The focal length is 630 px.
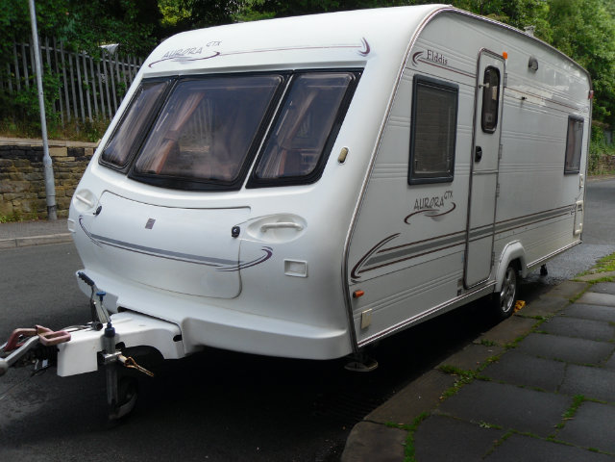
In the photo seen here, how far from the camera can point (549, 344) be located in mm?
5262

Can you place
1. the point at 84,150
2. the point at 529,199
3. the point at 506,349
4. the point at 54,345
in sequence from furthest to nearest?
the point at 84,150, the point at 529,199, the point at 506,349, the point at 54,345

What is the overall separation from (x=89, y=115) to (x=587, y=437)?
40.9 ft

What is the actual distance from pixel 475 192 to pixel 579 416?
1956mm

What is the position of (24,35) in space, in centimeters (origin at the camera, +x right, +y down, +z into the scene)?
(-560, -387, 1253)

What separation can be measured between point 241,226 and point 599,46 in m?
36.3

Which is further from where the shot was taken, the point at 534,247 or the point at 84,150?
the point at 84,150

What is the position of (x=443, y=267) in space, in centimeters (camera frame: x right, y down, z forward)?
(102, 27, 473)

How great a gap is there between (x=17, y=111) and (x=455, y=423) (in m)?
11.8

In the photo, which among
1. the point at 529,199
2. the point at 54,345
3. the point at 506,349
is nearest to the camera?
the point at 54,345

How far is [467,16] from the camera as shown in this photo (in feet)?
15.9

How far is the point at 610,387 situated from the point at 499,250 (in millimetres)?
1719

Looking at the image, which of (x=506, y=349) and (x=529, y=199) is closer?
(x=506, y=349)

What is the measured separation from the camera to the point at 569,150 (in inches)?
299

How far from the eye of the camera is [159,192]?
4246 mm

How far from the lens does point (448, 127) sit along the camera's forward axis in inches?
185

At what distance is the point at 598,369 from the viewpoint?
4680 millimetres

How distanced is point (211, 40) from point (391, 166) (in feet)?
5.59

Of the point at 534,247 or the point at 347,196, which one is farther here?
the point at 534,247

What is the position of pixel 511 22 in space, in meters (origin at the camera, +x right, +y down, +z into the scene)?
(6.99, -7.12, 21.69)

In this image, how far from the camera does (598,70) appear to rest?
35094mm

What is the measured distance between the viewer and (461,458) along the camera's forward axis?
11.0 feet

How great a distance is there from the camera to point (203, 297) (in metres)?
3.94
